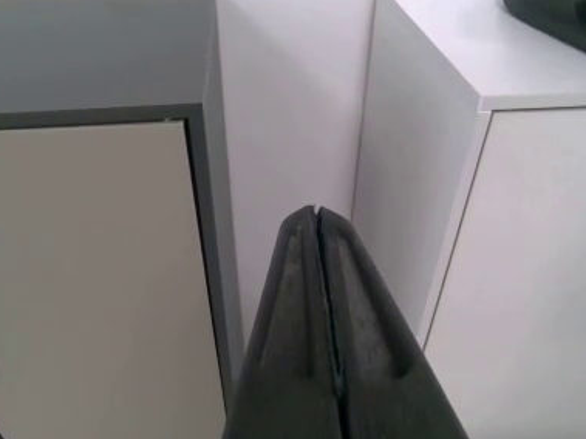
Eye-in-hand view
Measured from the camera, the spot at pixel (90, 241) is 34.0 centimeters away.
Measured from the camera, the spot at pixel (62, 51) is 35.7 centimeters away.
Measured from the camera, the spot at pixel (506, 232) is 36.8 centimeters away.
Measured from the camera, the spot at pixel (262, 183) is 64.4 centimeters away.
Measured from the camera, the spot at pixel (194, 260) is 36.1 centimeters away.
